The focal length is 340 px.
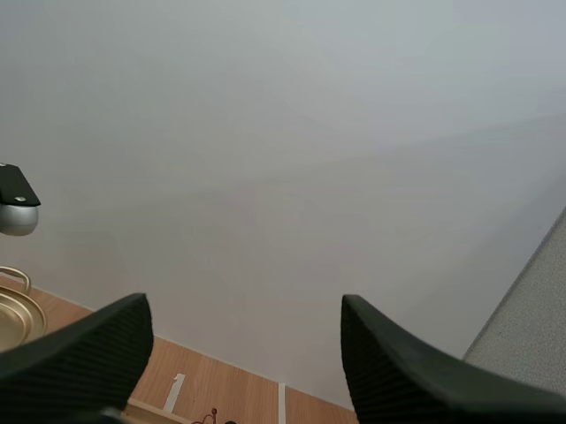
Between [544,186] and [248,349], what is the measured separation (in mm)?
517

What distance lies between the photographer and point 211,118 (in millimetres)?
459

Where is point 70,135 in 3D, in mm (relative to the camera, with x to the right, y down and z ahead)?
(-295, -110, 467)

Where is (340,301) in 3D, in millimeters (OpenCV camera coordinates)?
(87, 137, 543)

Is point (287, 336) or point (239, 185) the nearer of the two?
point (239, 185)

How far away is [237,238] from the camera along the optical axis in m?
0.511

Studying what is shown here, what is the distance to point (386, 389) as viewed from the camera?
7.6 cm

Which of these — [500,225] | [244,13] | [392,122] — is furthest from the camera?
[500,225]

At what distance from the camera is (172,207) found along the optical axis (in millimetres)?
496

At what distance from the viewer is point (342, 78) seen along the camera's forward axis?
444 mm

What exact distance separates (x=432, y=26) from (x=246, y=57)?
23.8 centimetres

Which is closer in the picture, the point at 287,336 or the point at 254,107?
the point at 254,107

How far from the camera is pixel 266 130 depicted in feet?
1.520

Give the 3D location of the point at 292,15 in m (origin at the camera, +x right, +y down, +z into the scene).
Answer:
(0.009, -0.249, 0.423)

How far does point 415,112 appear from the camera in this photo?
0.460 meters

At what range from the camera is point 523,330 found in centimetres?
50.9

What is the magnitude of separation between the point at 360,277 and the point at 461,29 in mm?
365

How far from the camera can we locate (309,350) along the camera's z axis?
0.566 m

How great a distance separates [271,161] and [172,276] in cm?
23.7

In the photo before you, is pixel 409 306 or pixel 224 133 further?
pixel 409 306

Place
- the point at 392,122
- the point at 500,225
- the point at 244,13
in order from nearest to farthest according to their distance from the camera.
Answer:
the point at 244,13, the point at 392,122, the point at 500,225

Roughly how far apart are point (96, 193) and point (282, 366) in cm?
39.9

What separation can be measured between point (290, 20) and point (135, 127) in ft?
0.808
